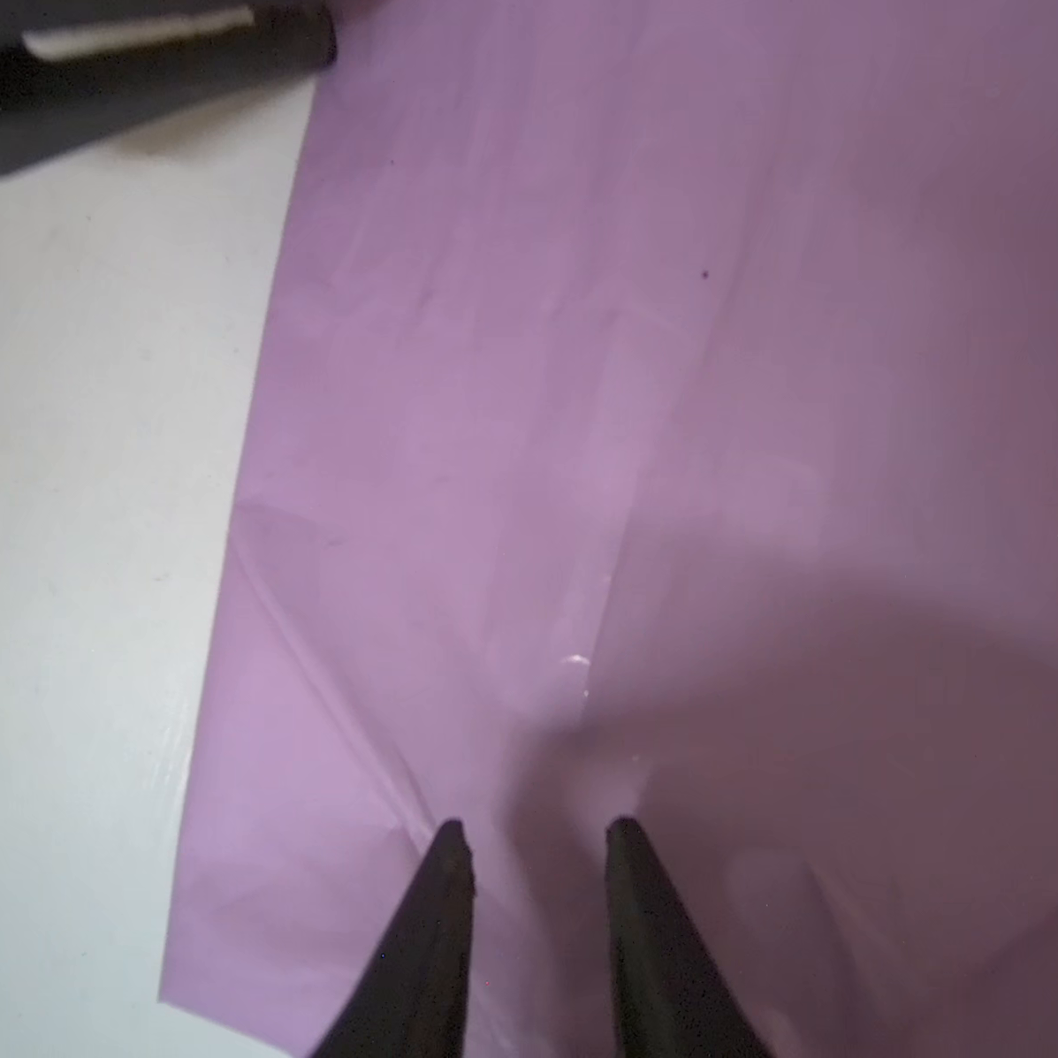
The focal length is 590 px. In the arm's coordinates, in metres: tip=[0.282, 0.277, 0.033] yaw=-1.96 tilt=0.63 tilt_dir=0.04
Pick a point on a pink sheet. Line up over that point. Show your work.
Pink sheet: at (1016, 521)
Spot straight below the gripper: (560, 806)
Offset right in the picture ≈ 0.075 m
Offset up in the picture ≈ 0.049 m
Picture right, in the arm's axes = (cos(yaw), sin(yaw)) = (cos(-1.96), sin(-1.96)) = (-0.379, -0.925)
Picture up, in the arm's axes = (-sin(yaw), cos(yaw)) = (0.925, -0.379)
Move = offset right * picture right + offset up * picture up = 0.075 * (-0.379, -0.925) + 0.049 * (0.925, -0.379) = (0.017, -0.088) m
New position = tip + move = (0.282, 0.277) + (0.017, -0.088) = (0.299, 0.189) m
Distance to move = sqrt(0.017^2 + (-0.088)^2) = 0.090 m
Lined up already (within 0.02 m)? 0.090 >= 0.02, so no
